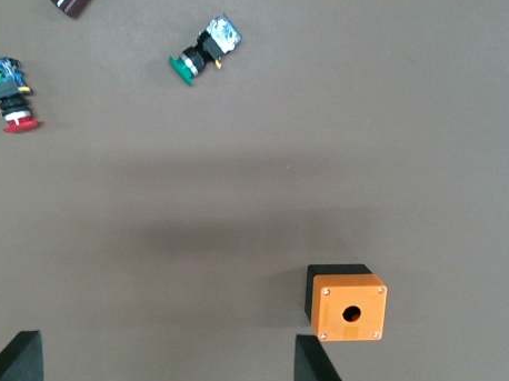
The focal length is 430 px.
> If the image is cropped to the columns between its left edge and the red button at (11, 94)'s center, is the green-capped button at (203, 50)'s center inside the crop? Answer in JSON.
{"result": "no"}
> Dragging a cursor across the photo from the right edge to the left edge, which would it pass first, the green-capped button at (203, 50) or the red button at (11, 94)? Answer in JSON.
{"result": "the green-capped button"}
